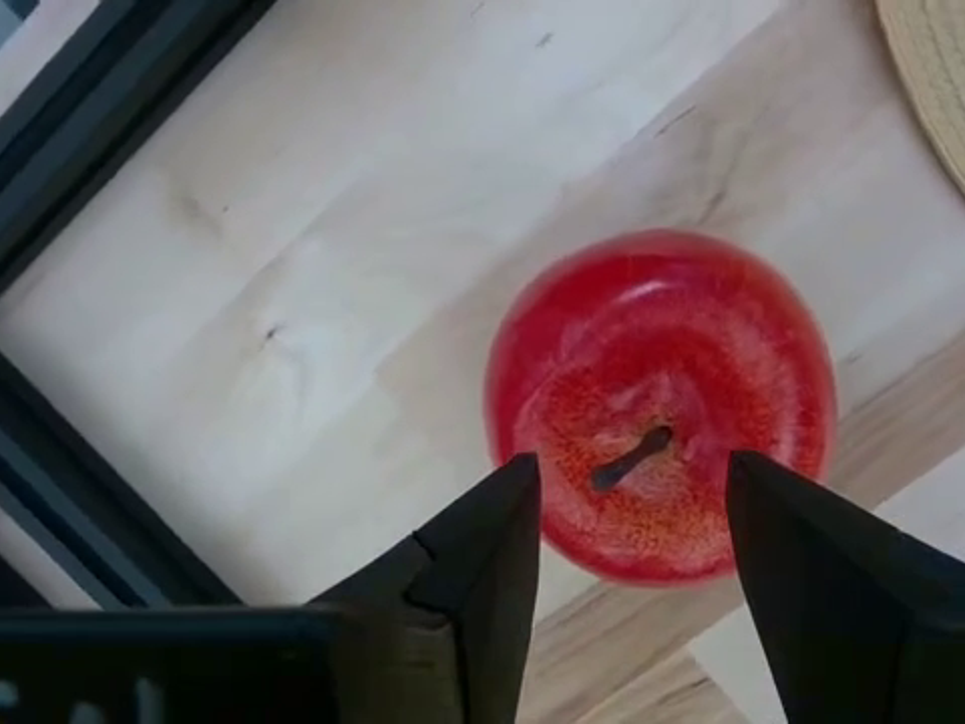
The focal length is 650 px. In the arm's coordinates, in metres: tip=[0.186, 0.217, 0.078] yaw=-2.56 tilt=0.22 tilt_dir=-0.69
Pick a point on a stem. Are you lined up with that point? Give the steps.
Stem: at (626, 461)
Where the gripper would land: (631, 453)
Offset right in the picture: about -0.001 m
Offset up in the picture: about -0.002 m
Picture right, in the arm's axes = (cos(yaw), sin(yaw)) = (cos(-2.56), sin(-2.56)) = (-0.836, -0.549)
Picture up, in the arm's axes = (-sin(yaw), cos(yaw)) = (0.549, -0.836)
Move = offset right * picture right + offset up * picture up = -0.001 * (-0.836, -0.549) + (-0.002) * (0.549, -0.836) = (0.000, 0.002) m
New position = tip + move = (0.186, 0.217) + (0.000, 0.002) = (0.186, 0.219) m
Distance to move = sqrt(0.000^2 + 0.002^2) = 0.002 m
Lined up (within 0.02 m)? 0.002 < 0.02, so yes
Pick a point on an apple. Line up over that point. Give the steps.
Apple: at (658, 383)
Where the gripper would land: (631, 453)
Offset right in the picture: about 0.005 m
Offset up in the picture: about 0.013 m
Picture right, in the arm's axes = (cos(yaw), sin(yaw)) = (cos(-2.56), sin(-2.56)) = (-0.836, -0.549)
Picture up, in the arm's axes = (-sin(yaw), cos(yaw)) = (0.549, -0.836)
Move = offset right * picture right + offset up * picture up = 0.005 * (-0.836, -0.549) + 0.013 * (0.549, -0.836) = (0.003, -0.014) m
New position = tip + move = (0.186, 0.217) + (0.003, -0.014) = (0.189, 0.203) m
Distance to move = sqrt(0.003^2 + (-0.014)^2) = 0.014 m
Lined up already (within 0.02 m)? 0.014 < 0.02, so yes
